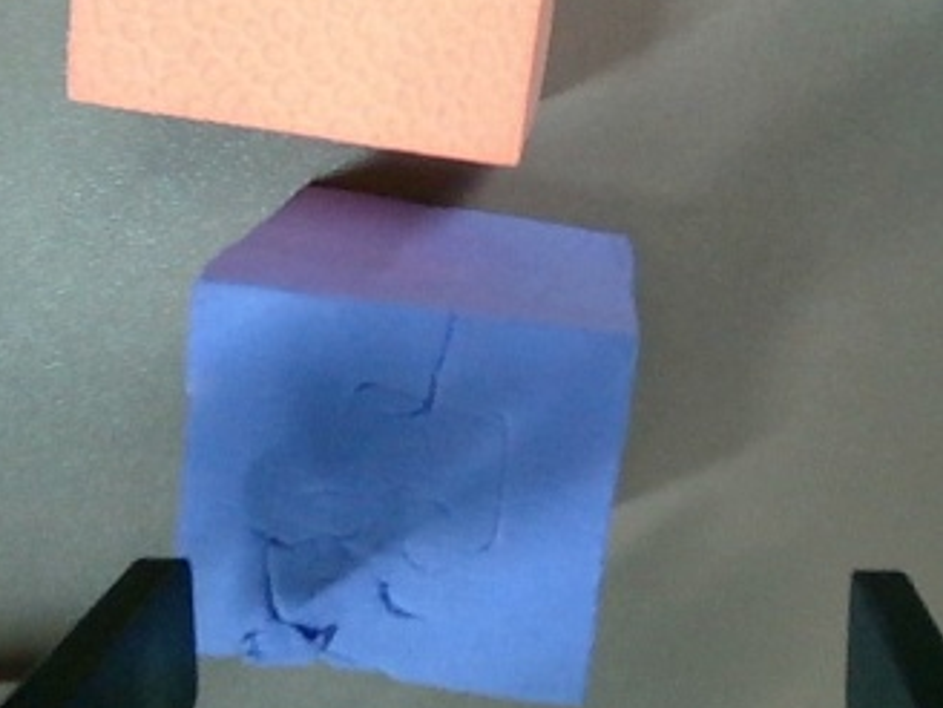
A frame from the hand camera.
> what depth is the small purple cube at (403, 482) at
157 mm
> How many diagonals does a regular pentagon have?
A regular pentagon has five diagonals.
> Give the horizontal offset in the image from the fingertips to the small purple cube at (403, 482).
left 16 mm
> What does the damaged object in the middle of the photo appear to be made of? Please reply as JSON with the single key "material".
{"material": "foam"}
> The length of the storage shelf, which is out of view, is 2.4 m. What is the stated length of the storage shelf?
2.4 m
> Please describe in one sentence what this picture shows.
A blue block with a cracked and dented face lies on a dull grey surface below a partly visible orange block, with dark gripper fingers at the lower corners.
